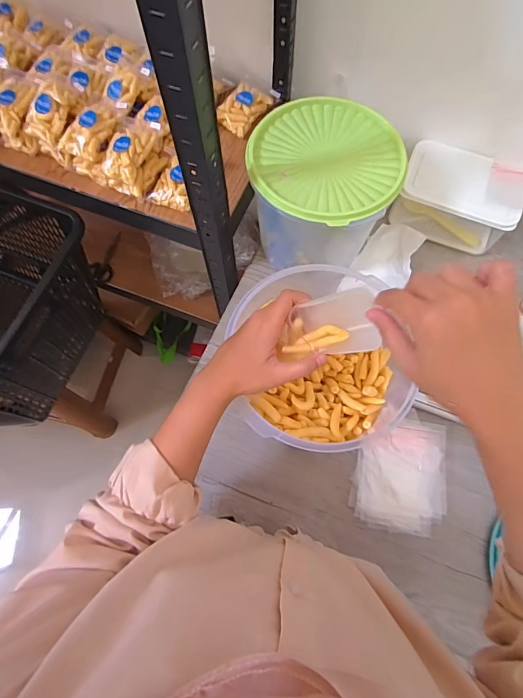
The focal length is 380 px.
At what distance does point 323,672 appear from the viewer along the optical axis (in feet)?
0.765

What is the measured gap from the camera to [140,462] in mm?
347

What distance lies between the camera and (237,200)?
58.2cm

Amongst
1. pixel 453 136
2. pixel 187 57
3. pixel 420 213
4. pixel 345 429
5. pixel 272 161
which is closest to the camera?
pixel 187 57

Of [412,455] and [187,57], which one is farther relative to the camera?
[412,455]

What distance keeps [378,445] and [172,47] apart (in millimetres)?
508

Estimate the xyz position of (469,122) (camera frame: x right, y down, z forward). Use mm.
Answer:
(324, -352, 588)

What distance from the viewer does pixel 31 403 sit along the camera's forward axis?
760 millimetres

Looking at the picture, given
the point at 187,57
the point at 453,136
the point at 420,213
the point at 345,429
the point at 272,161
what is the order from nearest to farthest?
the point at 187,57 < the point at 345,429 < the point at 272,161 < the point at 453,136 < the point at 420,213

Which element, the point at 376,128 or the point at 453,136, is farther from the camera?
the point at 453,136

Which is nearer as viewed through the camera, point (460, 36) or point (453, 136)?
point (460, 36)

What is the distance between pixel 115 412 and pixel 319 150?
1226 millimetres

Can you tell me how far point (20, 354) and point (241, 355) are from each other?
1.577 ft

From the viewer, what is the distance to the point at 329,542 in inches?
19.97

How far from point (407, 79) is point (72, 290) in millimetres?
664

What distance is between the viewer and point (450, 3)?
1.605 feet

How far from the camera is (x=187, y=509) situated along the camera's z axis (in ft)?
1.150

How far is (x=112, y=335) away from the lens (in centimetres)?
122.4

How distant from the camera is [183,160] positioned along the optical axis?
0.438 metres

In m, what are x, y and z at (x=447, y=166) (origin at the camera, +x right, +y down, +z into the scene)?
(0.301, -0.294, 0.610)

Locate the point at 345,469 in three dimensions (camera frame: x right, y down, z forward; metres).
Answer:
(0.119, 0.170, 0.533)

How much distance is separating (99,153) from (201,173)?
0.230m

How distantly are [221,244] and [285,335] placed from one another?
29.3 centimetres
